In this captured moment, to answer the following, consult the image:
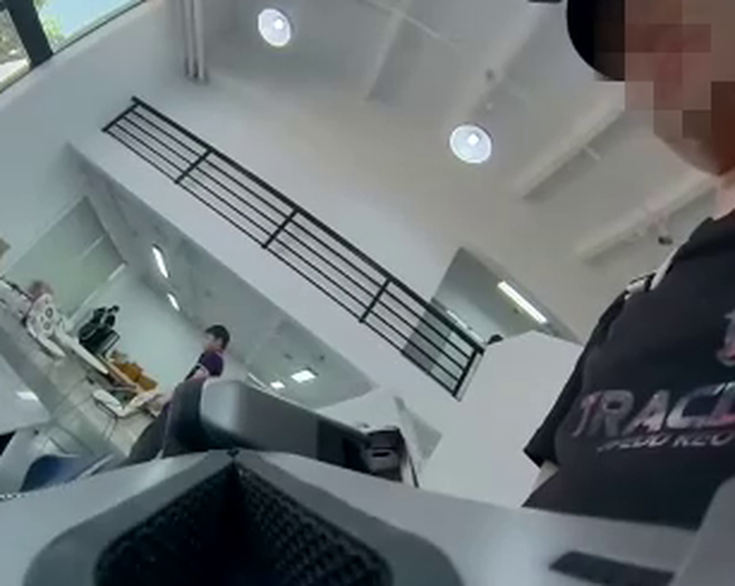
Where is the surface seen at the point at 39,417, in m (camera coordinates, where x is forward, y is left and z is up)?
(0.570, 0.708, -0.311)

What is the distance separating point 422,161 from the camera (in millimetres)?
5140

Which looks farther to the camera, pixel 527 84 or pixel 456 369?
pixel 456 369

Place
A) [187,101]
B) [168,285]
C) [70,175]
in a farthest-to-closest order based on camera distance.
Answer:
[168,285] → [187,101] → [70,175]

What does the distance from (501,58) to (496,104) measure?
0.59m

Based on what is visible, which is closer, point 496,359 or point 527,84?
point 527,84

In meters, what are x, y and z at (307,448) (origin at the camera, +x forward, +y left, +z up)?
(0.139, 0.021, -0.062)

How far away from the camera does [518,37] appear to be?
3520 millimetres

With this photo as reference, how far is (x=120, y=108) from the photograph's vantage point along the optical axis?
379.2 cm

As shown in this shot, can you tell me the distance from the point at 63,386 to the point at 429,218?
16.465 ft

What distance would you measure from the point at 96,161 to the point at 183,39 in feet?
7.31

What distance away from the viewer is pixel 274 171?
14.757 ft

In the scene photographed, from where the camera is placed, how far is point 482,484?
360.2 centimetres

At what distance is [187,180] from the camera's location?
13.537 feet

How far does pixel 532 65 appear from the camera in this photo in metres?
3.74

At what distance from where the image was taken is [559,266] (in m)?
5.39

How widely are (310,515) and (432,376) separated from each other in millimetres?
4856

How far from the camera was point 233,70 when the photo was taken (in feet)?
15.37

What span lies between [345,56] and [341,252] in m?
2.65

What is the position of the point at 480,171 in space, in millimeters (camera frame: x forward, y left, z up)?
(5340, -1694, 1722)

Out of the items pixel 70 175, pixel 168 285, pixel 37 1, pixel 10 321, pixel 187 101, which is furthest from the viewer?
pixel 168 285

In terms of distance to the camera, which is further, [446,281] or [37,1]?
[446,281]

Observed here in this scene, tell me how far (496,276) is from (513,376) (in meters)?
1.47
